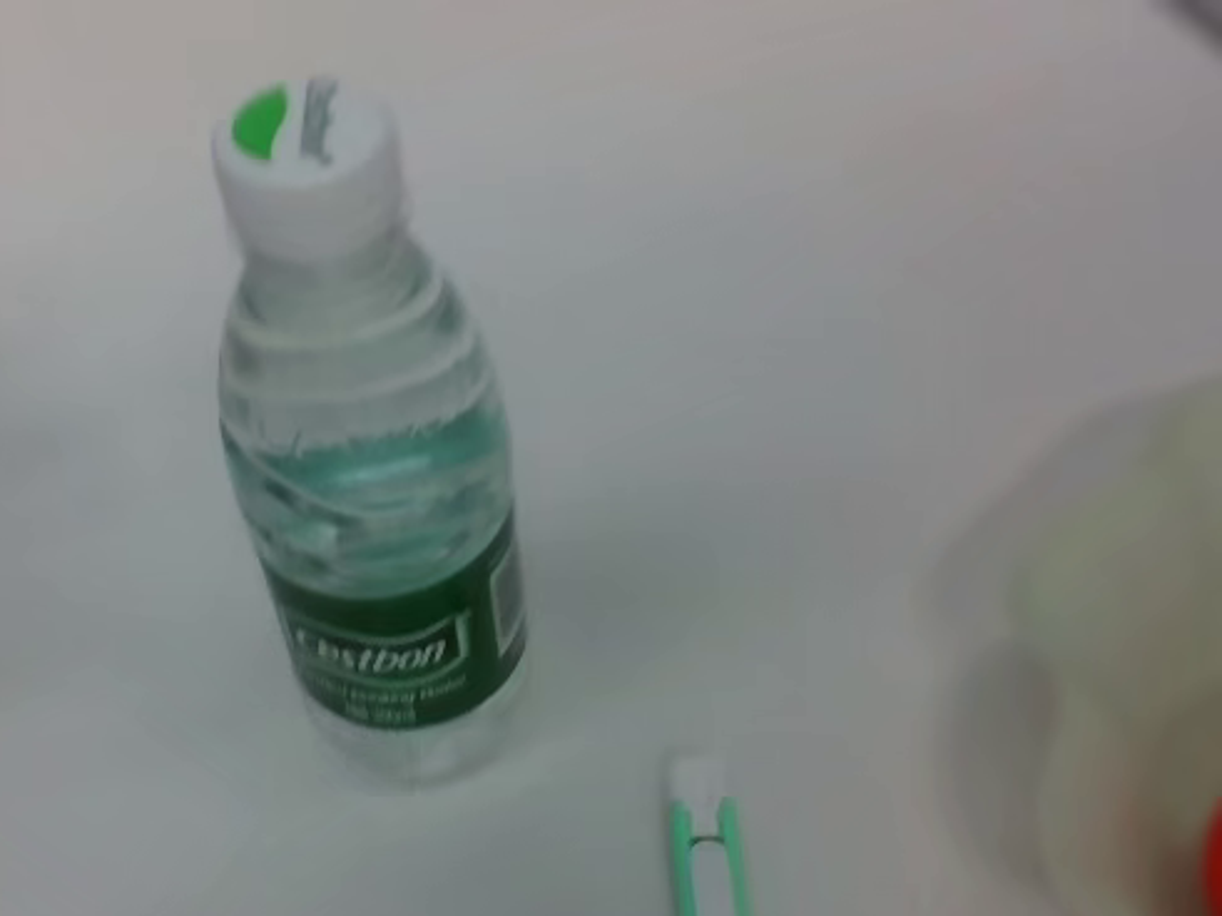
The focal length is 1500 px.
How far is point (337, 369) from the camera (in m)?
0.269
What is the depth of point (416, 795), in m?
0.371
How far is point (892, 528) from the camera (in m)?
0.406
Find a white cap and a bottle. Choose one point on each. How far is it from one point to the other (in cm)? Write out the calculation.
White cap: pixel (307, 155), depth ≈ 24.2 cm
Bottle: pixel (362, 404), depth ≈ 27.3 cm
Gap in the image plane ≈ 3.6 cm
Depth gap = 27.3 - 24.2 = 3.1 cm
Distance = √(gap in the image plane² + depth gap²) = √(3.6² + 3.1²) = 4.8 cm
